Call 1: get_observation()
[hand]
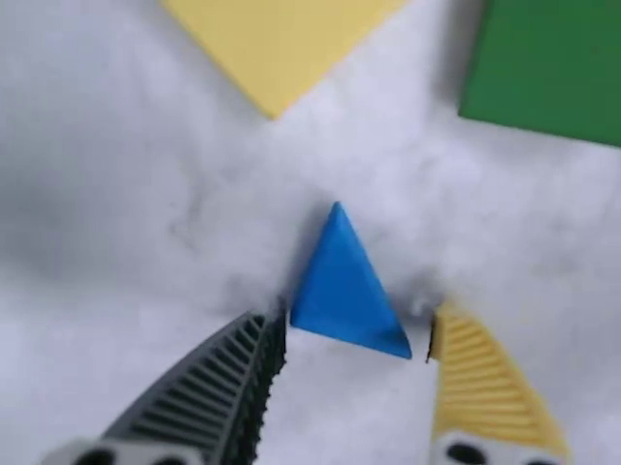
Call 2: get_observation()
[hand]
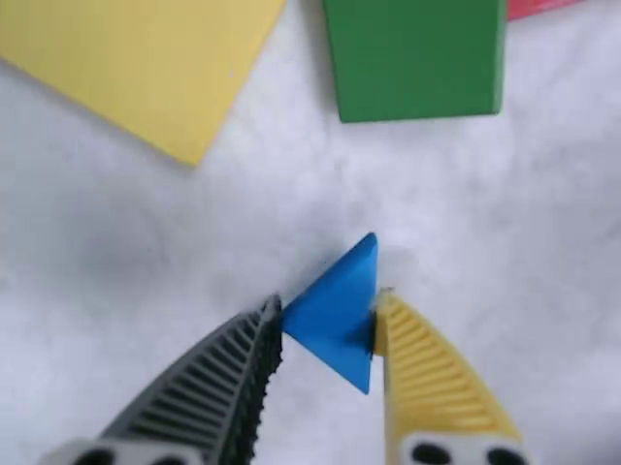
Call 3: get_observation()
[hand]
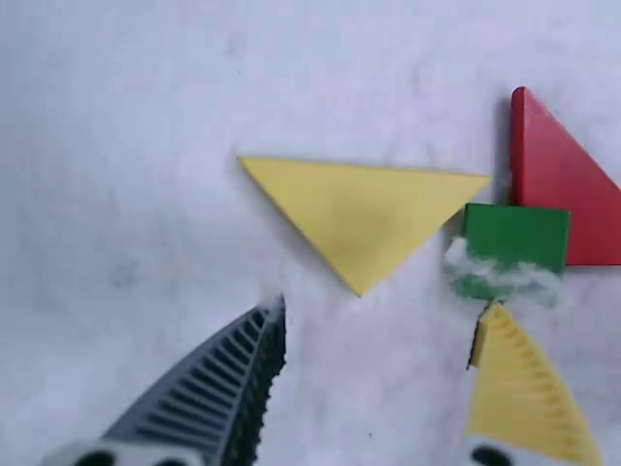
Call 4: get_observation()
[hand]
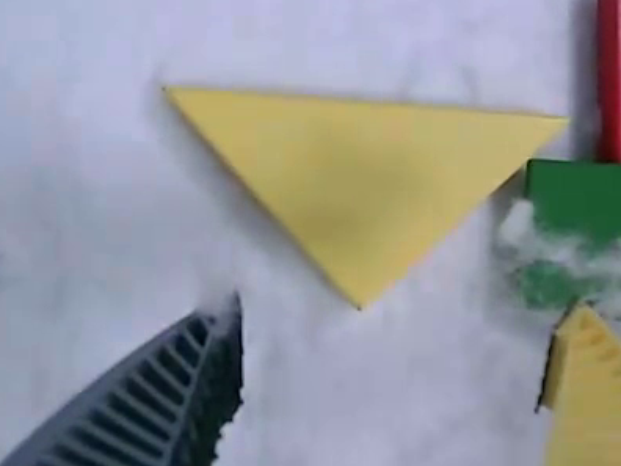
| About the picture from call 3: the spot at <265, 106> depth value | 5.9 inches |
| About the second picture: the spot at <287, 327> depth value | 4.7 inches |
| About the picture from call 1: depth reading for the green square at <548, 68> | 3.2 inches |
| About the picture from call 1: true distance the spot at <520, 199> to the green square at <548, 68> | 1.4 inches |
